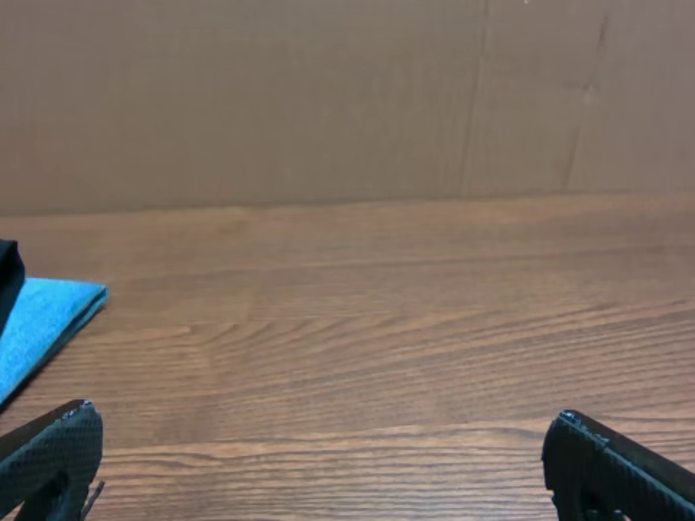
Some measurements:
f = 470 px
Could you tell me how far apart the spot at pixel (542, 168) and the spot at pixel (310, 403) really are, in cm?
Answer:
roughly 47.4 cm
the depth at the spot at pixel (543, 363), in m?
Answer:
roughly 0.357 m
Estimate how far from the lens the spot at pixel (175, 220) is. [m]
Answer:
roughly 0.571 m
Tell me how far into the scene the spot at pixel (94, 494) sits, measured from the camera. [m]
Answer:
roughly 0.257 m
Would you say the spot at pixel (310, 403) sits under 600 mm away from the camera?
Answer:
yes
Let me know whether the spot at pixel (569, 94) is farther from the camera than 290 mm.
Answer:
yes
